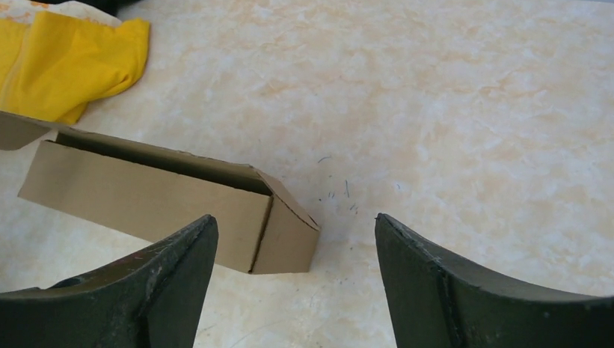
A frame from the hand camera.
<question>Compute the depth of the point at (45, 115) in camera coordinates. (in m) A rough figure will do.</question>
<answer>Roughly 0.54 m.</answer>
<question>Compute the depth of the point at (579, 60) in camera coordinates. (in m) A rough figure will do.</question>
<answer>Roughly 0.43 m.</answer>
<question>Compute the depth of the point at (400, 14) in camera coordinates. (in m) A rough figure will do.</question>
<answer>Roughly 0.52 m.</answer>
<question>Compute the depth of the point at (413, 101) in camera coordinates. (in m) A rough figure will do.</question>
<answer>Roughly 0.46 m.</answer>
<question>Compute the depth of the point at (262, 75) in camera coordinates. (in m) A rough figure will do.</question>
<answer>Roughly 0.53 m.</answer>
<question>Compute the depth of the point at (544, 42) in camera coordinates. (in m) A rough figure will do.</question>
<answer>Roughly 0.45 m.</answer>
